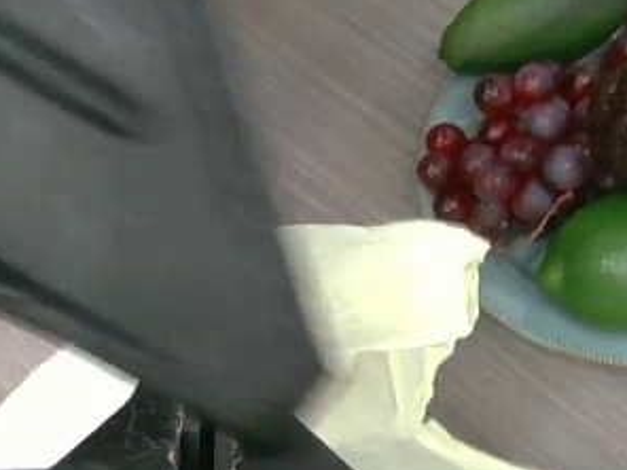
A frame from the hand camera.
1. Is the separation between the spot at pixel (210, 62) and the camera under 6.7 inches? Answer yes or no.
yes
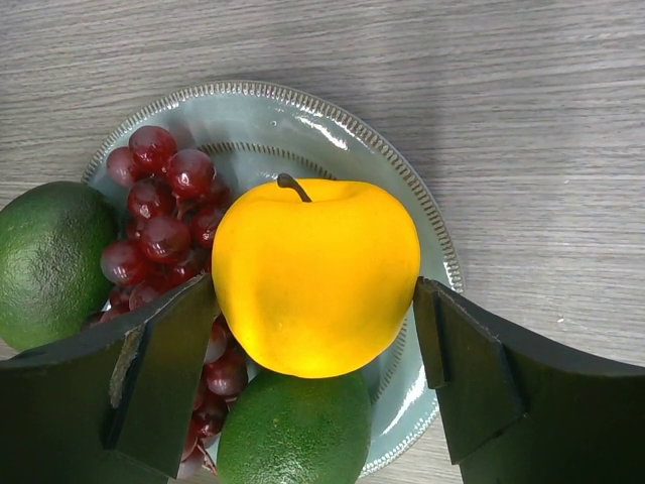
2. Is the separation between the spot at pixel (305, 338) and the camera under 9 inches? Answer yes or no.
yes
